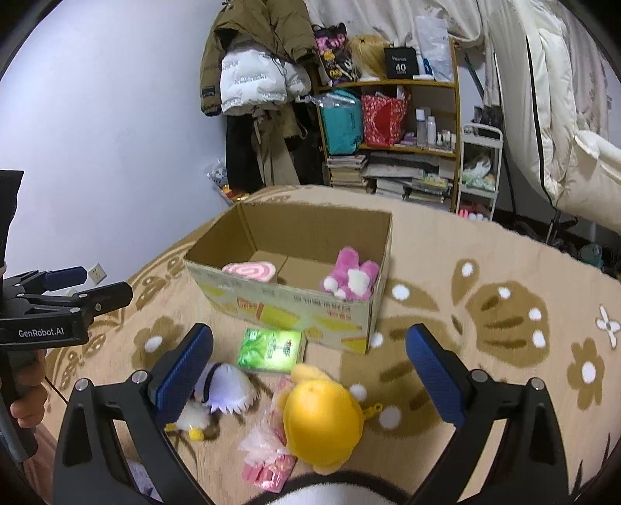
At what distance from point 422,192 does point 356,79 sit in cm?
65.2

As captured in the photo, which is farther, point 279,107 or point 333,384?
point 279,107

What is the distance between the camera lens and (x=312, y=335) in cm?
27.6

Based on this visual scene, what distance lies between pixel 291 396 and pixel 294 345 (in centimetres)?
7.2

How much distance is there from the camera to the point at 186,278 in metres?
0.43

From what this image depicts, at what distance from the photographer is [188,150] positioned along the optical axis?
112.9 centimetres

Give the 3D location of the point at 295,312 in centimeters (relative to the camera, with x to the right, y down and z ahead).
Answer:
(-1.4, 5.7, 24.9)

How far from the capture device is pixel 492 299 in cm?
27.4

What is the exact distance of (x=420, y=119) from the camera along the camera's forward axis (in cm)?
87.8

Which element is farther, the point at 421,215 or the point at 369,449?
the point at 421,215

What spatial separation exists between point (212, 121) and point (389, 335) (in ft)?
4.70

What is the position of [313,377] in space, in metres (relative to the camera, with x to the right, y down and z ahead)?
(0.004, 0.117, 0.215)

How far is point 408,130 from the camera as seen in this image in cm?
100.7

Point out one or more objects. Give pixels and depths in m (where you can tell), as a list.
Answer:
- pink swirl cushion (250, 271)
- pink plush (351, 276): 0.301 m
- green packet (271, 349): 0.261 m
- yellow plush (322, 420): 0.175 m
- purple-haired doll (221, 392): 0.203 m
- open cardboard box (295, 307): 0.243 m

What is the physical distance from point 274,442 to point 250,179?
1233 millimetres

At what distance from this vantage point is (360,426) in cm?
18.7

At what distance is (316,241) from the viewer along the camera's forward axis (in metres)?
0.37
